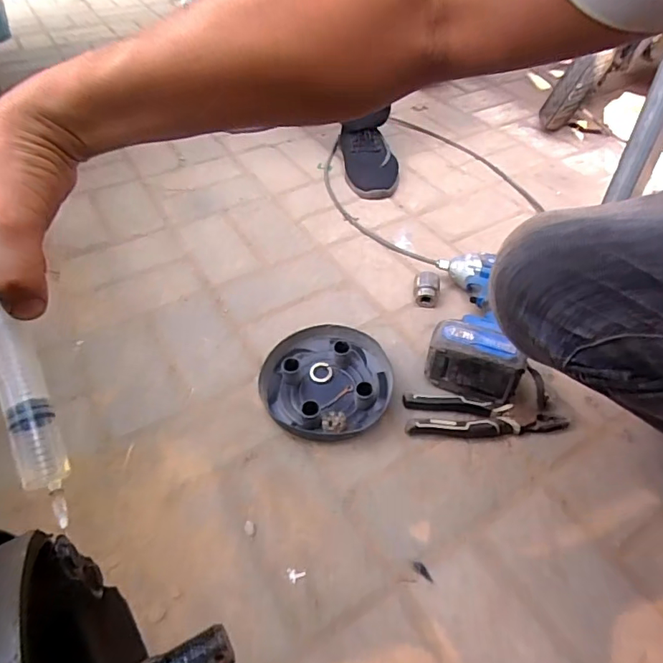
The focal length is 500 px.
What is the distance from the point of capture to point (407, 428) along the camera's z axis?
0.596 meters

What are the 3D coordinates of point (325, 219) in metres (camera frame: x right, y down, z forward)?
(-0.010, -0.208, 0.913)

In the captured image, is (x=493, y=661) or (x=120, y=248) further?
(x=120, y=248)

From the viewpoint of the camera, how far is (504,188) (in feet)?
3.197

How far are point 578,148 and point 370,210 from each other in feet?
1.782

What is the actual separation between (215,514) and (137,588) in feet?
0.304

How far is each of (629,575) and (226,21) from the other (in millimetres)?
583

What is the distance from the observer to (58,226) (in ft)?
2.876

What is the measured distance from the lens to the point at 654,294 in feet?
1.153

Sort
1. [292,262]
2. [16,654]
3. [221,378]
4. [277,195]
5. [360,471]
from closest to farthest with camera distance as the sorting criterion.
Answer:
[16,654] < [360,471] < [221,378] < [292,262] < [277,195]

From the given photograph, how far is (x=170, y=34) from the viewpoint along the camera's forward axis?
9.99 inches

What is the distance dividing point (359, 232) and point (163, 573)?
594 mm

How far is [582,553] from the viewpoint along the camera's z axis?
511 mm

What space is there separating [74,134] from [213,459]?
411mm

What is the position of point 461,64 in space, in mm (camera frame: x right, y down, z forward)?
(75, -154, 277)

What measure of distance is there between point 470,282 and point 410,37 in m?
0.507

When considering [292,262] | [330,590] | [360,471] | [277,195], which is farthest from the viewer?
[277,195]

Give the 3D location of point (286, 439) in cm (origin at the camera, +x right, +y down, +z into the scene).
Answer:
(-5.3, 12.7, 60.7)

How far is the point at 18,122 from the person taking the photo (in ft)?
0.837

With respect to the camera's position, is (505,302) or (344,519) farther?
(344,519)

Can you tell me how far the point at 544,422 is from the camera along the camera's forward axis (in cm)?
60.2

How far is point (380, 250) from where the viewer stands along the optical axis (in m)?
0.848

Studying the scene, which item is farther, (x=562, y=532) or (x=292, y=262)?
(x=292, y=262)
